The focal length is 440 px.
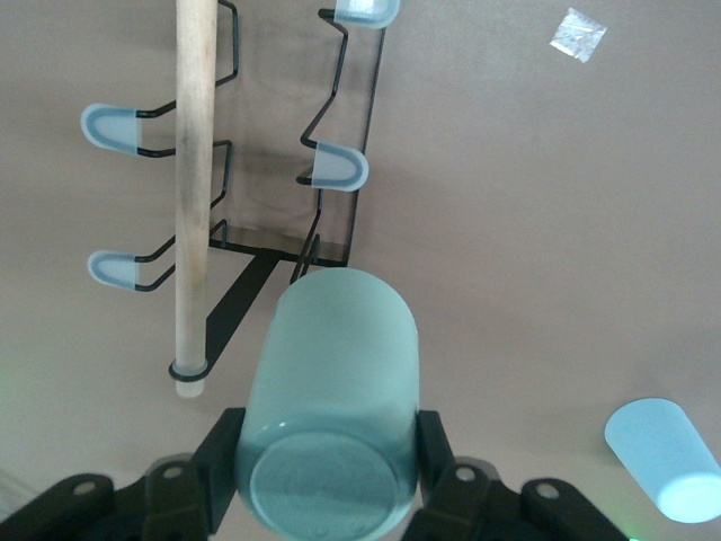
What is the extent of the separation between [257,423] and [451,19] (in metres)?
0.291

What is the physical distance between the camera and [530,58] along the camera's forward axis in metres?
0.304

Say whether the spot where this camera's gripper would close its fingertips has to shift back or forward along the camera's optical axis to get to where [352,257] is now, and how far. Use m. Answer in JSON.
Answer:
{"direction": "forward", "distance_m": 0.210}

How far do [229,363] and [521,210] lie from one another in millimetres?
303

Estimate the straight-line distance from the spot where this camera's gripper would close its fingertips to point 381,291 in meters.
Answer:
0.061

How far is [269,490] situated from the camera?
0.423ft

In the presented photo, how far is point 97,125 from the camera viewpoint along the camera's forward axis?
0.627 ft

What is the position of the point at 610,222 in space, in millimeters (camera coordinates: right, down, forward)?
(198, -40, 348)

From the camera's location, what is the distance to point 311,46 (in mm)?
309

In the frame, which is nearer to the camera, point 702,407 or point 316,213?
point 316,213

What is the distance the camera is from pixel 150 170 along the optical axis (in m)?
0.354

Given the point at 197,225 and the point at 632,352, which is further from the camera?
the point at 632,352

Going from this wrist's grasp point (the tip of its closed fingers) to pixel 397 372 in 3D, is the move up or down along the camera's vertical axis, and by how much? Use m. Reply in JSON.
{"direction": "up", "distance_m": 0.025}

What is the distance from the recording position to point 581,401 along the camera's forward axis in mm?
423

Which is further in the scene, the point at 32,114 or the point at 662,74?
the point at 32,114

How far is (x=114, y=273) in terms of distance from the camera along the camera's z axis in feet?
0.724

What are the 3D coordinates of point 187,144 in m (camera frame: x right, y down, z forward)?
(-0.068, -0.049, 0.168)

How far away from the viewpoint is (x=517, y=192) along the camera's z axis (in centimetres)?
34.3

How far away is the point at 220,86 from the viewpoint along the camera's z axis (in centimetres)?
32.2

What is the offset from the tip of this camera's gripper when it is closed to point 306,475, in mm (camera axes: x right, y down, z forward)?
(-6, -1, -37)

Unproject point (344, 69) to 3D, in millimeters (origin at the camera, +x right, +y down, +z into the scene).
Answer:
(-14, -147, 314)

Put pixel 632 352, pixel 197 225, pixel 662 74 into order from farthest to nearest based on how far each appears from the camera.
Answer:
pixel 632 352 → pixel 662 74 → pixel 197 225

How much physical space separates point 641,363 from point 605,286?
93mm

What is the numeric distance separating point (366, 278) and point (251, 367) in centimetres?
27.5

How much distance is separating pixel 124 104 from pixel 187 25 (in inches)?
8.88

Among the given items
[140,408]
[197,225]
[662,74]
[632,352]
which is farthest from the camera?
[140,408]

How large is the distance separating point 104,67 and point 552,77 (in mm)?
329
